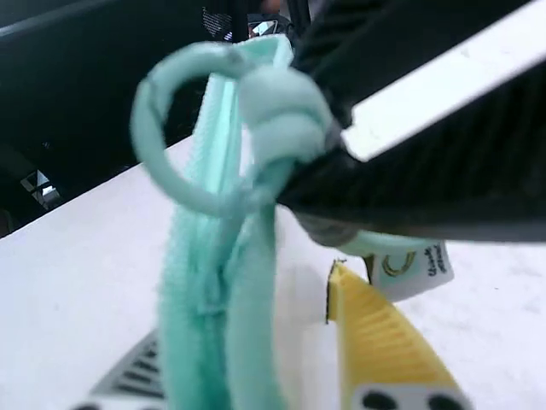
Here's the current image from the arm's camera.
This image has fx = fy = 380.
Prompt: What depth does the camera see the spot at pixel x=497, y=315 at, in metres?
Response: 0.264 m

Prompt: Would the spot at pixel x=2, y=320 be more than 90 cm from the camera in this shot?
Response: no

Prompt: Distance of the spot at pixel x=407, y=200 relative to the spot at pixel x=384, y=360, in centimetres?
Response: 4.2 cm

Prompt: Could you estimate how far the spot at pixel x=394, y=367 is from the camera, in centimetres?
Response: 8.7 cm

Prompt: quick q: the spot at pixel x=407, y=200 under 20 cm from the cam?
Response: yes

